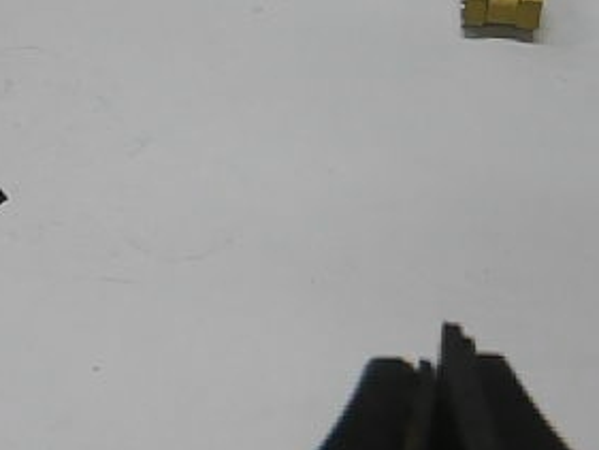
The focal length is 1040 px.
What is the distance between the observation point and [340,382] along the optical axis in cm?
35.1

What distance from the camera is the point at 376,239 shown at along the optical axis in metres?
0.384

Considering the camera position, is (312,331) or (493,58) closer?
(312,331)

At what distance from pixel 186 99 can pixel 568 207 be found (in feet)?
0.518

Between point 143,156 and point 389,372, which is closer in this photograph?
point 389,372

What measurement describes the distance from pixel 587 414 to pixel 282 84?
0.183 meters

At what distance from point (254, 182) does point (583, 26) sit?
0.166 metres

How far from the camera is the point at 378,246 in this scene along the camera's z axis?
1.254ft

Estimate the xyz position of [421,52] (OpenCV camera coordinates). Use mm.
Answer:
(52, -74, 443)

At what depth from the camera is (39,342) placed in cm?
36.2

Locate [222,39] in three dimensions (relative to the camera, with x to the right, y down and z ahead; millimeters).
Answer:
(-32, -79, 448)

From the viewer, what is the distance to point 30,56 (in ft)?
1.448

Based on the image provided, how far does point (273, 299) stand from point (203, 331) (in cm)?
2.6

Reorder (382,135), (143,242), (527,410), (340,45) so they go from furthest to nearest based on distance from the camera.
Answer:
(340,45), (382,135), (143,242), (527,410)

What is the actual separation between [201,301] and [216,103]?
9.4 cm

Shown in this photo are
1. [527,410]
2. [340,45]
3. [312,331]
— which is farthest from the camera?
[340,45]

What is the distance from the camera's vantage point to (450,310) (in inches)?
14.39

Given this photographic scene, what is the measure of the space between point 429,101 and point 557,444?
341mm

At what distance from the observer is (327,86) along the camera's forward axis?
0.431 meters

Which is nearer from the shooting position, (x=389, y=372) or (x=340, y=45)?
(x=389, y=372)

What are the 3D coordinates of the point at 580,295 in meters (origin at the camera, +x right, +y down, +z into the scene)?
(0.101, 0.026, 0.367)

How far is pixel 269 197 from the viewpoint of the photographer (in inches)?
15.61

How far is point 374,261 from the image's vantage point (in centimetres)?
37.9
